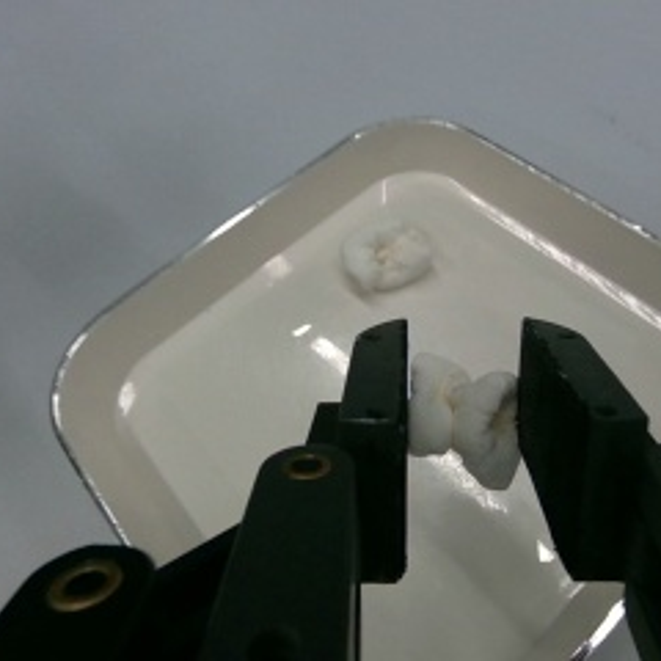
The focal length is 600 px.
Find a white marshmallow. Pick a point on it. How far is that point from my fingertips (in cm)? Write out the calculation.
Where the fingertips would meet: pixel (462, 364), depth ≈ 11.2 cm
White marshmallow: pixel (384, 246), depth ≈ 17.7 cm
Ahead = object depth - fingertip depth = 17.7 - 11.2 = 6.5 cm
Right of the fingertips ≈ -1.8 cm
Down from the fingertips ≈ -3.1 cm
Straight-line distance = sqrt(ahead^2 + right^2 + down^2) = sqrt(6.5^2 + (-1.8)^2 + (-3.1)^2) = 7.4 cm
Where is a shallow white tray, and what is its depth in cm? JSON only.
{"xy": [199, 373], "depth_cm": 17.8}
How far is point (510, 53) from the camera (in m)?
0.246
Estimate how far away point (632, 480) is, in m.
0.072
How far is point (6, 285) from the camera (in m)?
0.211
